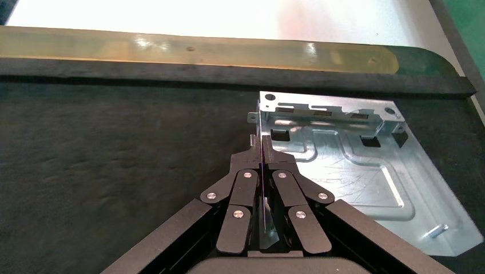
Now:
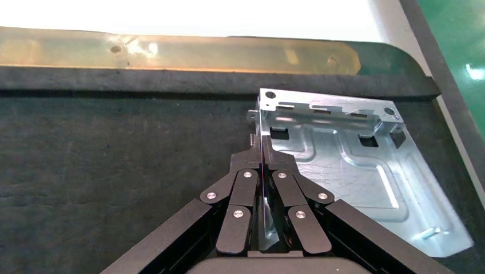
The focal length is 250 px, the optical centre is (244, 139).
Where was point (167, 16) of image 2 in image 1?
[222, 22]
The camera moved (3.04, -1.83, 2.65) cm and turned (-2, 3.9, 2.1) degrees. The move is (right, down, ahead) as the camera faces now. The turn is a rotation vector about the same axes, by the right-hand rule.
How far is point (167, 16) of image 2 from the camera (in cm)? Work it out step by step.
Match in image 1: (222, 22)
Lens distortion: small
Corrected for the turn = (222, 22) rotated by (2, -3.9, -2.1) degrees = (200, 11)
Shift in x = 200 - 167 = 33 px
Pixels from centre = 200 - 244 = -44 px
Depth = (focal length * move right - pixels from centre * move ahead) / shift = (250 * 3.04 - (-44) * 2.65) / 33 = (760 - (-116.6)) / 33 = 876.6 / 33 = 26.6 cm
